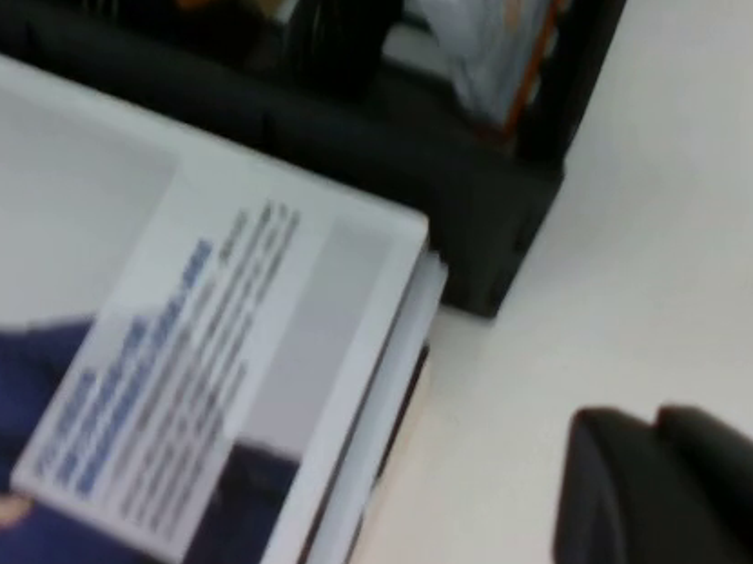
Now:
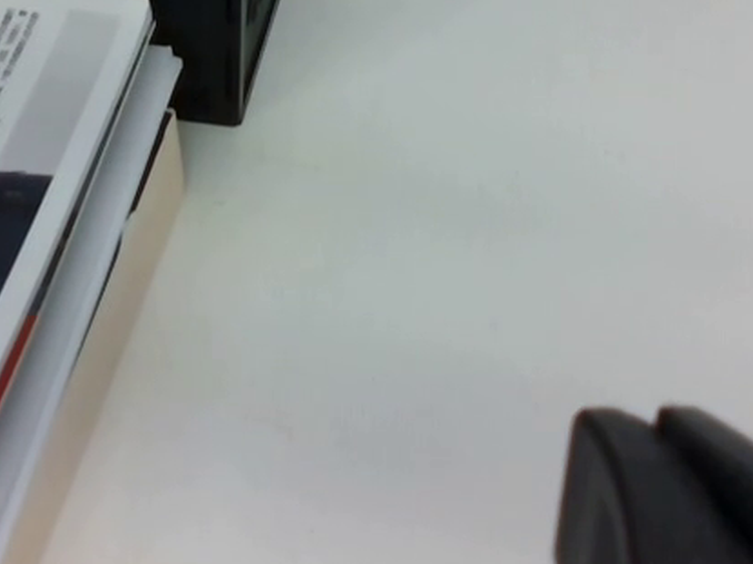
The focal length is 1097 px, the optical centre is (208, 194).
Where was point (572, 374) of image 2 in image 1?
out of view
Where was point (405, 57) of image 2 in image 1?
[698, 252]
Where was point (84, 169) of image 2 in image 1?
[336, 454]
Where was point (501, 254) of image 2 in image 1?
out of view
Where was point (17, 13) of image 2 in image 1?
[277, 209]
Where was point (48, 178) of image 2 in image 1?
[296, 463]
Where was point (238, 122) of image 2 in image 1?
[492, 317]
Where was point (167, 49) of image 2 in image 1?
[435, 257]
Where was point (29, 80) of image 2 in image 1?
[285, 313]
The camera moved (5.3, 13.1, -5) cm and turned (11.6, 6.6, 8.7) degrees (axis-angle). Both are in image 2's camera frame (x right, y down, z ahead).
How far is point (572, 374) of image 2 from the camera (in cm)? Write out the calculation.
Same point in image 1: out of view, so can't triangulate
Depth ≈ 34.8 cm
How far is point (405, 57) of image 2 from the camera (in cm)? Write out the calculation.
Same point in image 1: (698, 252)
Lens distortion: small
With the camera's turn undone = (698, 252) rotated by (-11.6, -6.6, -8.7) degrees = (583, 407)
Shift in y = 407 - 57 = 350 px
Pixels from centre = 407 - 194 = 213 px
Depth = (focal length · move down - pixels from centre · move ahead) / shift = (1097 · 13.1 - 213 · (-5)) / 350 = (14370.7 - (-1065)) / 350 = 15435.7 / 350 = 44.1 cm
